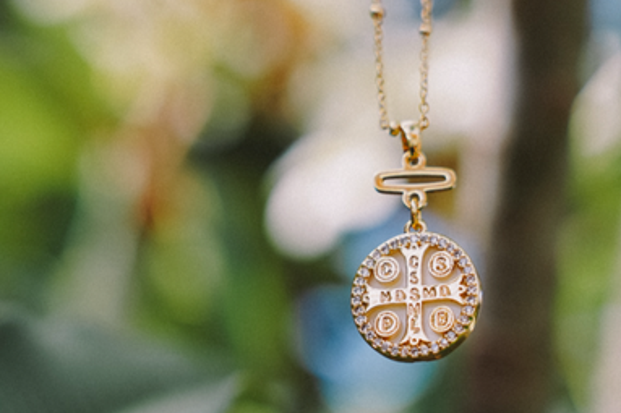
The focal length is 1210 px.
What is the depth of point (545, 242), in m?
0.167
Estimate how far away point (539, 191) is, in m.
0.163
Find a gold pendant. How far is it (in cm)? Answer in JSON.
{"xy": [415, 276], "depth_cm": 14.5}
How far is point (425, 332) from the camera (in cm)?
14.2
